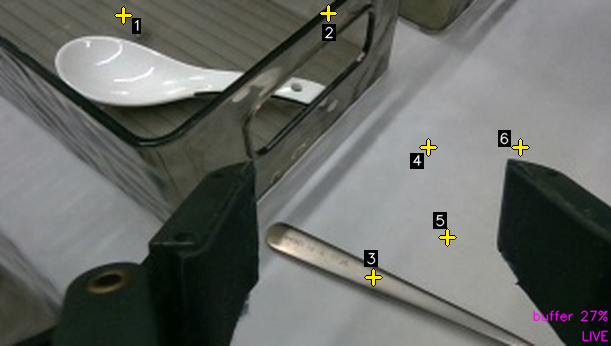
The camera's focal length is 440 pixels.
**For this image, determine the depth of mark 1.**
In camera coordinates, mark 1 has a depth of 0.281 m.

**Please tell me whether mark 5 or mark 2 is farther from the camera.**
Comparing how far mark 5 and mark 2 are from the camera, the farther is mark 5.

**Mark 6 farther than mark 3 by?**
From the camera, mark 6 is more distant than mark 3 by 0.038 m.

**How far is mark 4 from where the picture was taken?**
Mark 4 appears at a camera distance of 0.222 m.

